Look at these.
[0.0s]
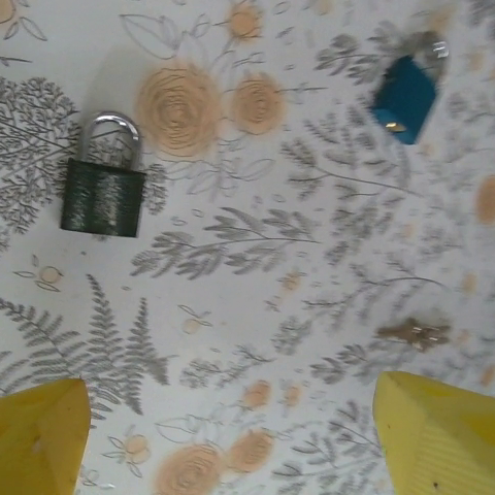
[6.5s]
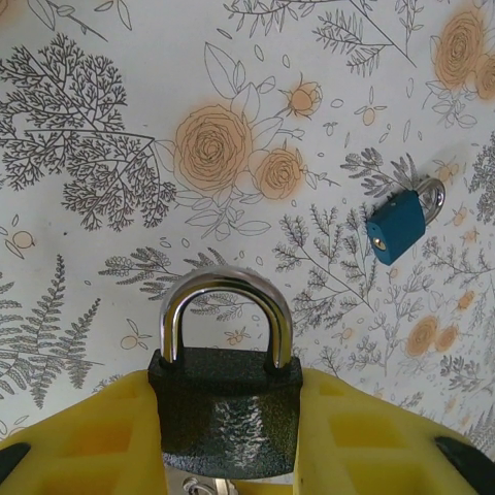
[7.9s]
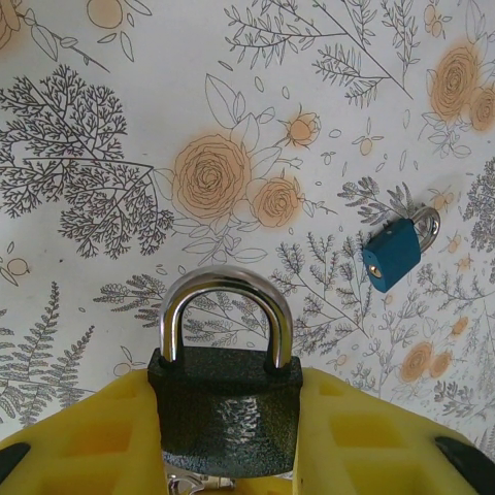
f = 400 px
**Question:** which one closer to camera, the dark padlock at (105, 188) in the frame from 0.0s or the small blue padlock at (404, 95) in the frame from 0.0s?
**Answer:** The dark padlock.

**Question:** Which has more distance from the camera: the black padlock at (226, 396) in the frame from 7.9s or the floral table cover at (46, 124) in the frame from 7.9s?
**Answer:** The floral table cover.

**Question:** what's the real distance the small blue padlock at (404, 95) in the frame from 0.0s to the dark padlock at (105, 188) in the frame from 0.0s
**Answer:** 177 millimeters.

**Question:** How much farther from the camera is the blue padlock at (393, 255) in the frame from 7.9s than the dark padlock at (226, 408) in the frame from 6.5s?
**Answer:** 170 millimeters.

